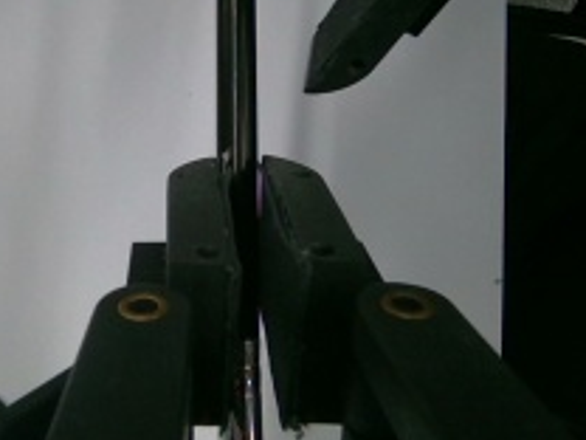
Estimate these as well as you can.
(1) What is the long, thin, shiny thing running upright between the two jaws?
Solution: It is a rod or pole.
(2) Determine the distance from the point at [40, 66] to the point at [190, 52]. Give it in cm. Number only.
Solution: 5.5
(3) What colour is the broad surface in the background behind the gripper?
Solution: Light grey
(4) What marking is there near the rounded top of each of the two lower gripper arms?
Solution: A brassy ring around a hole
